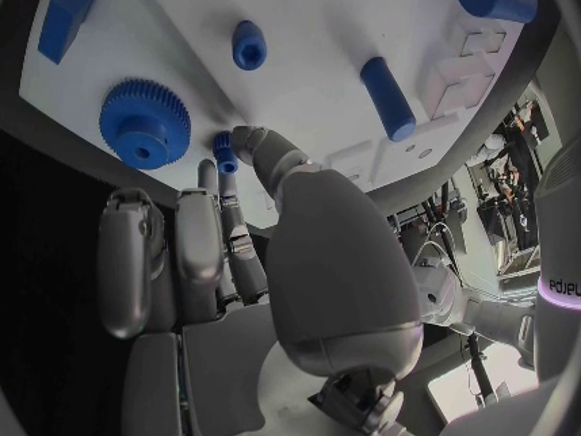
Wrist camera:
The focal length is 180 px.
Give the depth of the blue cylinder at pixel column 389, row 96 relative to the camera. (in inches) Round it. About 3 in
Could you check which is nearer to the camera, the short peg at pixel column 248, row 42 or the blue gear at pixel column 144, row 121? The short peg
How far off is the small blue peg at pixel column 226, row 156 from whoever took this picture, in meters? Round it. About 0.13 m
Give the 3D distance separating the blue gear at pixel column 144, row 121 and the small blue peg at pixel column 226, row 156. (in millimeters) About 60 mm
